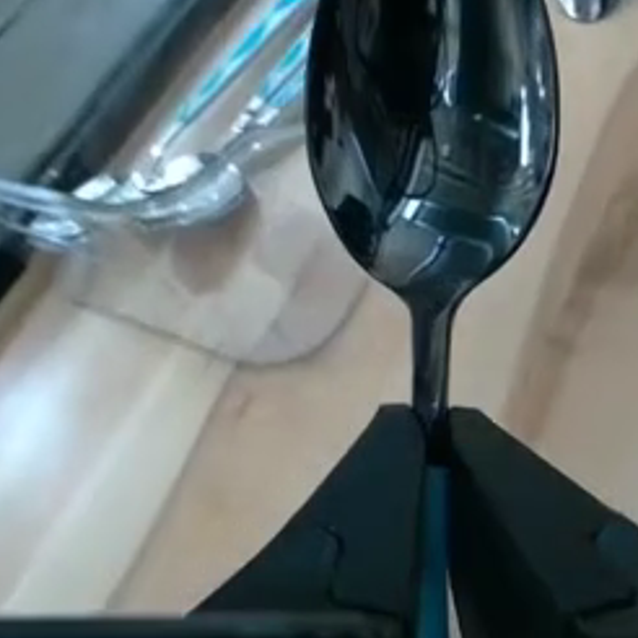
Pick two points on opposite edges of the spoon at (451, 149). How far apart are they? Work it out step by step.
Actual size ≈ 3.3 cm
Opposite edges: (307, 149), (556, 149)
Size in the image = 556 - 307 = 249 px
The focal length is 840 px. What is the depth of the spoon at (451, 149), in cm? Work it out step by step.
Depth = focal length * actual size / size in the image = 840 * 3.3 / 249 = 11.1 cm
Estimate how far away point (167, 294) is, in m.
0.340
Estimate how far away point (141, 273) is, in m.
0.350
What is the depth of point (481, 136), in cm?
11.0
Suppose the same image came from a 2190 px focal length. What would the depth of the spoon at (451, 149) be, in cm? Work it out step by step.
Depth = focal length * actual size / size in the image = 2190 * 3.3 / 249 = 29.0 cm
